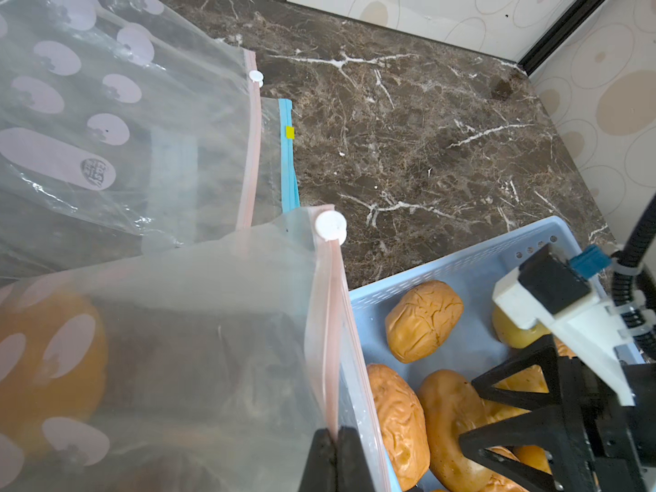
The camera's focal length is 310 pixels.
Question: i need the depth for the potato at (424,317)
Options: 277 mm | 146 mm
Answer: 277 mm

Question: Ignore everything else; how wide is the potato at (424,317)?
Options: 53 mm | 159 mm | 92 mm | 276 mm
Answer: 53 mm

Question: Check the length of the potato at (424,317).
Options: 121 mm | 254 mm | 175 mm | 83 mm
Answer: 83 mm

